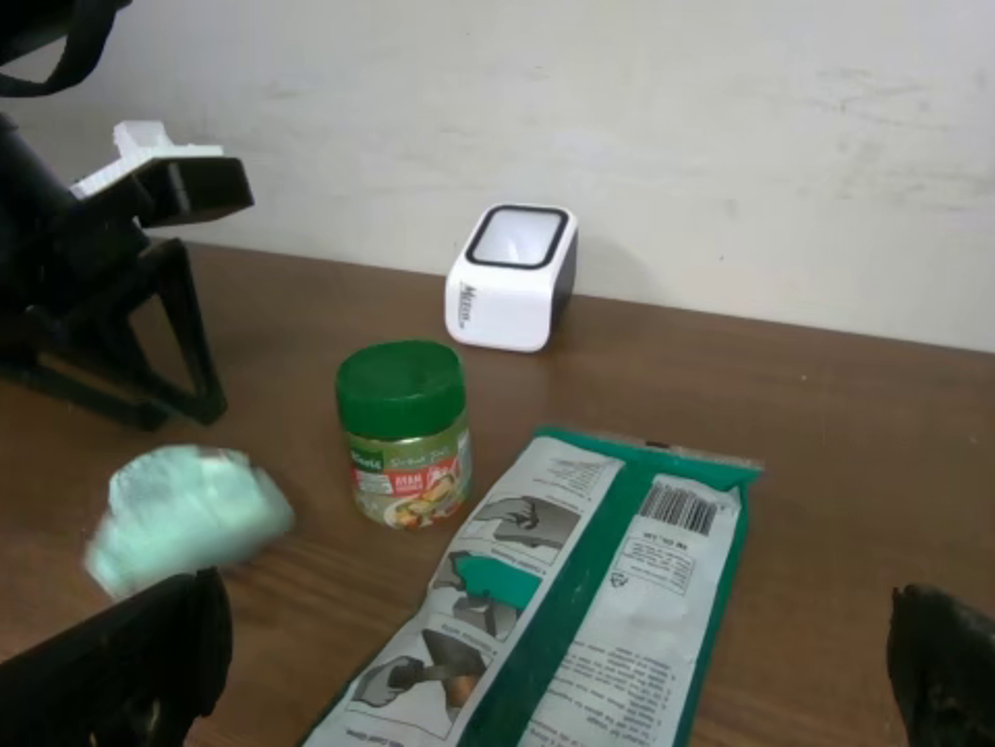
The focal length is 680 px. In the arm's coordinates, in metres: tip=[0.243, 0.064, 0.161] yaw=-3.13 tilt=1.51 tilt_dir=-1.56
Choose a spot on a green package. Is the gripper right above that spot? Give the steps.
Green package: pixel (546, 654)
Where the gripper would land: below the picture
Offset right in the picture ~ -0.001 m
Offset up in the picture ~ 0.121 m
Picture right, in the arm's axes = (cos(yaw), sin(yaw)) = (cos(-3.13), sin(-3.13)) = (-1.000, -0.012)
Picture up, in the arm's axes = (-sin(yaw), cos(yaw)) = (0.012, -1.000)
Move = offset right * picture right + offset up * picture up = -0.001 * (-1.000, -0.012) + 0.121 * (0.012, -1.000) = (0.002, -0.121) m
New position = tip + move = (0.243, 0.064) + (0.002, -0.121) = (0.245, -0.057) m
Distance to move = sqrt(0.002**2 + (-0.121)**2) = 0.121 m
Lined up (within 0.02 m)? 0.121 >= 0.02, so no
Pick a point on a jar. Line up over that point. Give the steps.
Jar: pixel (399, 380)
Where the gripper would land: below the picture
Offset right in the picture ~ -0.074 m
Offset up in the picture ~ 0.229 m
Picture right, in the arm's axes = (cos(yaw), sin(yaw)) = (cos(-3.13), sin(-3.13)) = (-1.000, -0.012)
Picture up, in the arm's axes = (-sin(yaw), cos(yaw)) = (0.012, -1.000)
Move = offset right * picture right + offset up * picture up = -0.074 * (-1.000, -0.012) + 0.229 * (0.012, -1.000) = (0.077, -0.228) m
New position = tip + move = (0.243, 0.064) + (0.077, -0.228) = (0.320, -0.164) m
Distance to move = sqrt(0.077**2 + (-0.228)**2) = 0.241 m
Lined up to begin with (within 0.02 m)? 0.241 >= 0.02, so no
